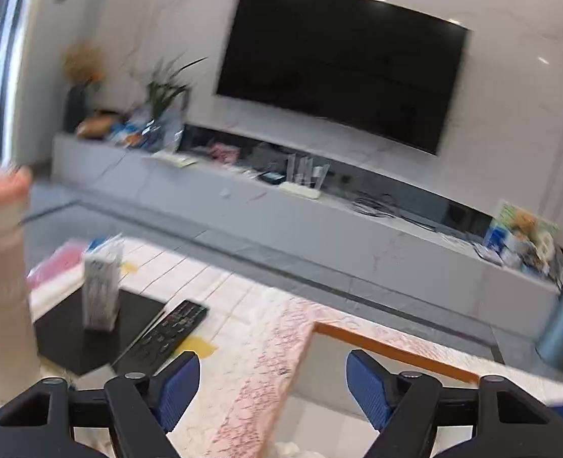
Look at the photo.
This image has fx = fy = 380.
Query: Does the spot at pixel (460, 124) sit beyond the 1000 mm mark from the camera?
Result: yes
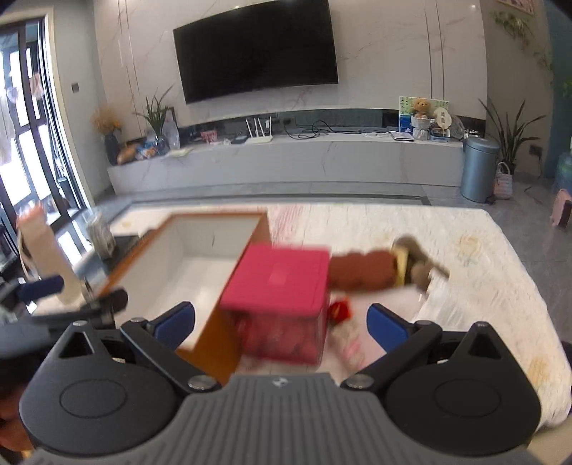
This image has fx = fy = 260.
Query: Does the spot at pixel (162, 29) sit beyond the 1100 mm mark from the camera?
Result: yes
